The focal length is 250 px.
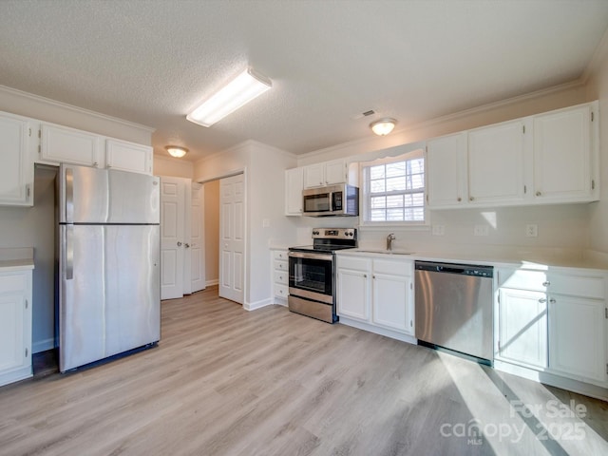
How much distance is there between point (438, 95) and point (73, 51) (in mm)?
3205

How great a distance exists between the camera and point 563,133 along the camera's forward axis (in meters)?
2.18

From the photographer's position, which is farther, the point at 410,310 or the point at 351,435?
the point at 410,310

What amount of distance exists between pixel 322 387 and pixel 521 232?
249 centimetres

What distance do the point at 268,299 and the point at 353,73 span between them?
339 centimetres

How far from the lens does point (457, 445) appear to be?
147cm

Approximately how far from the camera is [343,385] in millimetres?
2041

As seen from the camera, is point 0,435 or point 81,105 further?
point 81,105

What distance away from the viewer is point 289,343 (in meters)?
2.77

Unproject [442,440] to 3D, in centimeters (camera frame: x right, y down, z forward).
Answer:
(83, 127, 151)

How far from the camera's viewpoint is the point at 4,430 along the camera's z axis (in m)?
1.58

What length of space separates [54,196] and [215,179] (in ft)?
7.63

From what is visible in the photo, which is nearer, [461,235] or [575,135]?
[575,135]

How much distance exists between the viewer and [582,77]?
2273mm

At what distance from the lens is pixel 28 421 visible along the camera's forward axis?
5.45 feet

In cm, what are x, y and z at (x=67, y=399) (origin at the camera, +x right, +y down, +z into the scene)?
(-177, 128, 188)

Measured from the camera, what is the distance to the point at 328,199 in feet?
12.1

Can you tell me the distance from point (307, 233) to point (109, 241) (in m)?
2.90

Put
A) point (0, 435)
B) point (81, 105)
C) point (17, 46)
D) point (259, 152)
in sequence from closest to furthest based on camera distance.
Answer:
point (0, 435), point (17, 46), point (81, 105), point (259, 152)

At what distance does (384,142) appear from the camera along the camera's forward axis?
3.62 m

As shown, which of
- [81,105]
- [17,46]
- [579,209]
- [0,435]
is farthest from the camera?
[81,105]

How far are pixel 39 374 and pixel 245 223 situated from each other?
2.66 metres

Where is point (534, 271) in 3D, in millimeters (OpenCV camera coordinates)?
(1894, 355, 2068)
